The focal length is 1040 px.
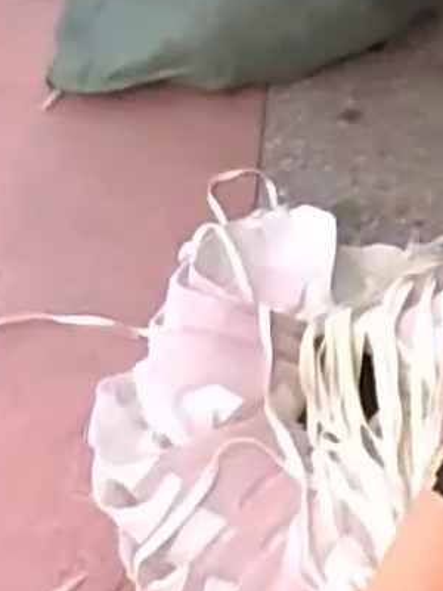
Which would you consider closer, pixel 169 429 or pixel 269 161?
pixel 169 429

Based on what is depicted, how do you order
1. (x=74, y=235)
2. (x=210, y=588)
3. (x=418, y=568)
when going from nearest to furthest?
(x=418, y=568), (x=210, y=588), (x=74, y=235)

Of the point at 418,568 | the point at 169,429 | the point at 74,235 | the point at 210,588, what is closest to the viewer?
the point at 418,568

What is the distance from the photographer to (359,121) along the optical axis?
50.00 inches

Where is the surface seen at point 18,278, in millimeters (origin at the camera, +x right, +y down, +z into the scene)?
(-212, -20, 1120)

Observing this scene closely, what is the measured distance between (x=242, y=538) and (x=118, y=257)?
0.427 m

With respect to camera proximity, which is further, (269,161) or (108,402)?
(269,161)

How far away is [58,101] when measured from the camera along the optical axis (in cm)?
128.7

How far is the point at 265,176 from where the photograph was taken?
121.1cm

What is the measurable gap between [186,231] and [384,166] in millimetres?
256

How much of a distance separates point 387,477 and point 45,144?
63.6cm

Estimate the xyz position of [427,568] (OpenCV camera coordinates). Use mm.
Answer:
(61, 79, 312)

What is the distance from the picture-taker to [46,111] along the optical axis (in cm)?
128.5

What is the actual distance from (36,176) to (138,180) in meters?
0.114

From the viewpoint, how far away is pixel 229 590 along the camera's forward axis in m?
0.791

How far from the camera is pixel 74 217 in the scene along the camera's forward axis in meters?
1.178

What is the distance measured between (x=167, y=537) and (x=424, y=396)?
0.761 ft

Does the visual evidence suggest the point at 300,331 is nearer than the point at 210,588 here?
No

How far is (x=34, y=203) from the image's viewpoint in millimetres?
1177

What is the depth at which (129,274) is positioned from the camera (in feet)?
3.682

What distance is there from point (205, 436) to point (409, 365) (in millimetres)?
182

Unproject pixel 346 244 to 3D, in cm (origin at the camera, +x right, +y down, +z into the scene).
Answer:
(13.9, -5.6, 115.0)

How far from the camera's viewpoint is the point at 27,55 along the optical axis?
4.896 ft
